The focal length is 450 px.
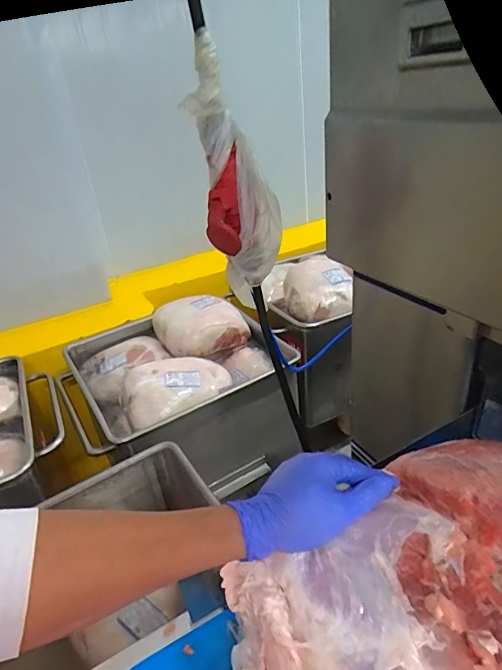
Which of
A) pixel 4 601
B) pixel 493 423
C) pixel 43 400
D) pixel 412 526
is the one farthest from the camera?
pixel 43 400

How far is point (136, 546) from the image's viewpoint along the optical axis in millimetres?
351

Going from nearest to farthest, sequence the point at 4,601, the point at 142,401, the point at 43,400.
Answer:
the point at 4,601, the point at 142,401, the point at 43,400

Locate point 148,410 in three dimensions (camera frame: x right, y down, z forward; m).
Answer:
(-0.293, 0.215, 1.292)

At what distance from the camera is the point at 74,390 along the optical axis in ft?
5.482

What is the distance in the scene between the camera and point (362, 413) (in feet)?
3.665

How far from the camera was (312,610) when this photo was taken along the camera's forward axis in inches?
14.36

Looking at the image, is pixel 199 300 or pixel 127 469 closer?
pixel 127 469

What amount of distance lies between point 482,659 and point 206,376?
1129 mm

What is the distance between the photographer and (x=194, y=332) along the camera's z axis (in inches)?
62.22

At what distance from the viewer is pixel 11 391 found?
1.428 m

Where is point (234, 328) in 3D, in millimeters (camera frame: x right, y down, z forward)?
(-59, -25, 1603)

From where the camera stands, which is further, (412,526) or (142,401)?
(142,401)

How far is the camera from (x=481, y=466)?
0.452 m

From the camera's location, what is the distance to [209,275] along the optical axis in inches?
84.22

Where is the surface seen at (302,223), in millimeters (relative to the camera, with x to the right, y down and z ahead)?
(261, -563, 2282)

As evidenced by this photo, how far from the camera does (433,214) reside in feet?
2.591

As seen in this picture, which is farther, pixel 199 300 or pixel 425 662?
pixel 199 300

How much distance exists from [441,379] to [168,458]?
0.712m

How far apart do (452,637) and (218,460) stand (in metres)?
1.160

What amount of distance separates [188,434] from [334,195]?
0.900m

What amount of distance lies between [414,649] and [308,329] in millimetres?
1297

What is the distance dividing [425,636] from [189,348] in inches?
51.78
